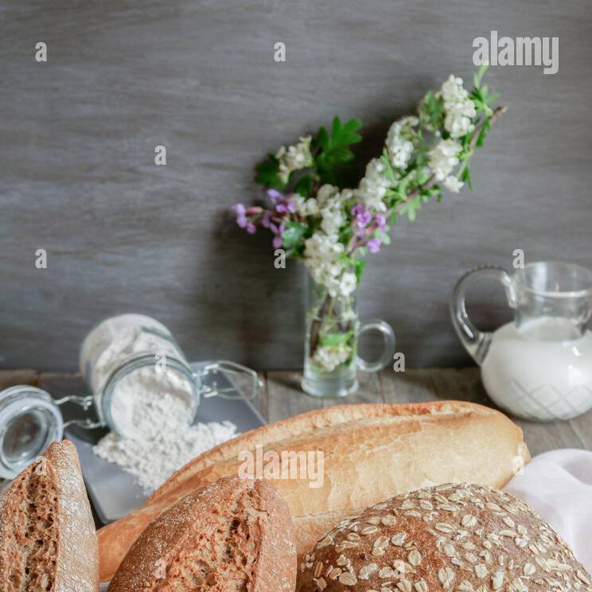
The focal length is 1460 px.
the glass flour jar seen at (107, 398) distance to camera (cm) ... 101.4
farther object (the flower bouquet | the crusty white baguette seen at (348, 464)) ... flower bouquet
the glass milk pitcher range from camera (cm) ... 106.1
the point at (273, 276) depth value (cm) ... 111.7
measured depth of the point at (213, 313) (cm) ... 113.3
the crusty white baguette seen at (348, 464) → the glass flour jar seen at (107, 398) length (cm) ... 23.5
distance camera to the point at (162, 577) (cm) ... 70.6
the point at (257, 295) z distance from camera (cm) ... 112.6
